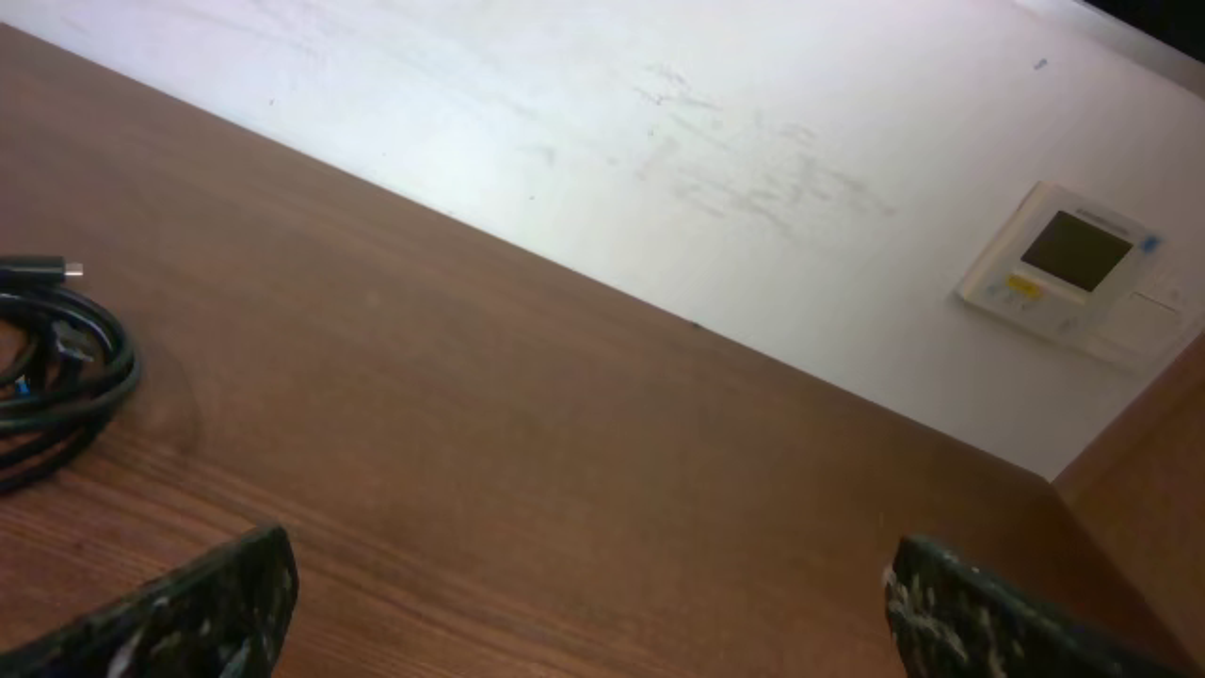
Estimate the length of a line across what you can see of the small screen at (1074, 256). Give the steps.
True span: about 5.6 cm
Opposite edges: (1063, 279), (1091, 222)
Span in pixels = sqrt((1091 - 1063)^2 + (279 - 222)^2) = 64 px
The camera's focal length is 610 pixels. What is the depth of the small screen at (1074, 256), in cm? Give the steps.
Depth = focal length * true span / span in pixels = 610 * 5.6 / 64 = 53.4 cm
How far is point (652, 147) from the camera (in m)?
0.568
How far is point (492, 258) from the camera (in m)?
0.574
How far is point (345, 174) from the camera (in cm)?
59.7
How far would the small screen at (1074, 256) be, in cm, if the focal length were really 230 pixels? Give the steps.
Depth = focal length * true span / span in pixels = 230 * 5.6 / 64 = 20.1 cm
